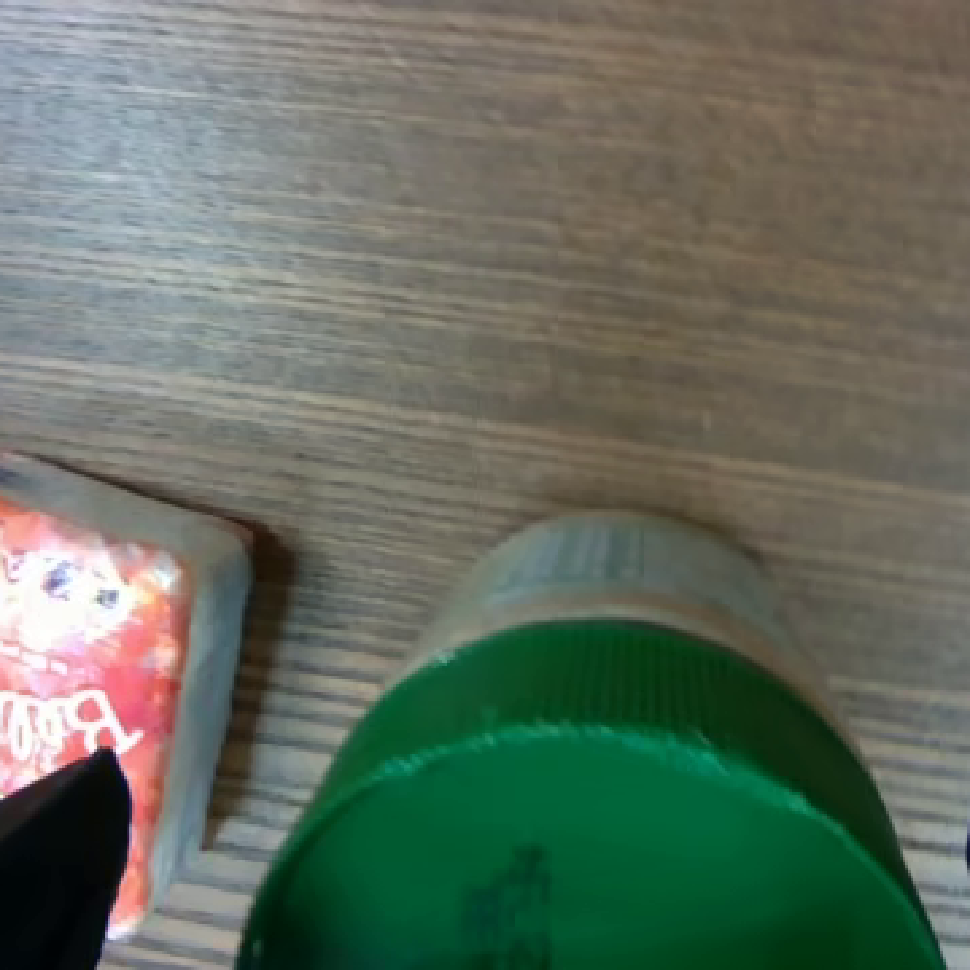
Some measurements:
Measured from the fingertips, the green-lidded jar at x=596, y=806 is 23 millimeters away.
